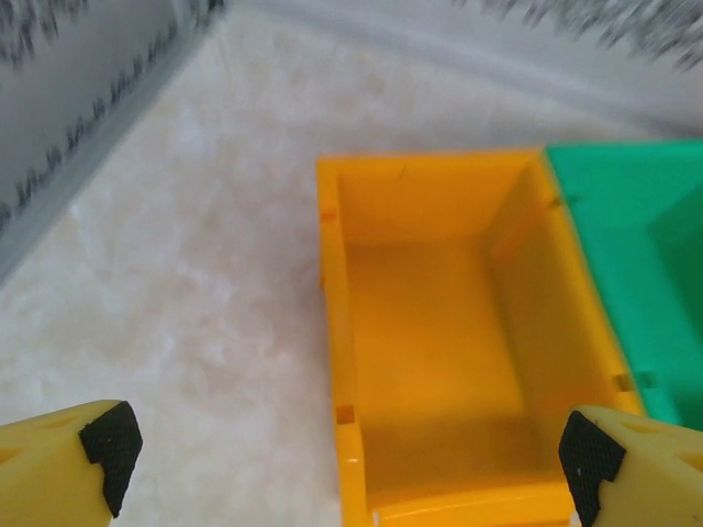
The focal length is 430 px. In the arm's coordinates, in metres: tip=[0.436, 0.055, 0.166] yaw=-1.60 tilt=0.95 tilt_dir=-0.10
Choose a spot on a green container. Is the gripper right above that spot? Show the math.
Green container: at (633, 197)
Going straight down, the gripper lands at: (318, 468)
Gap right in the picture ≈ 0.189 m
Gap up in the picture ≈ 0.153 m
Picture right, in the arm's axes = (cos(yaw), sin(yaw)) = (cos(-1.60), sin(-1.60)) = (-0.029, -1.000)
Picture up, in the arm's axes = (-sin(yaw), cos(yaw)) = (1.000, -0.029)
Move = gap right × picture right + gap up × picture up = 0.189 × (-0.029, -1.000) + 0.153 × (1.000, -0.029) = (0.148, -0.193) m
Target = tip + move = (0.436, 0.055) + (0.148, -0.193) = (0.584, -0.138) m
Length of the move = √(0.148² + (-0.193)²) = 0.243 m
Lined up (within 0.02 m)? 0.243 ≥ 0.02, so no
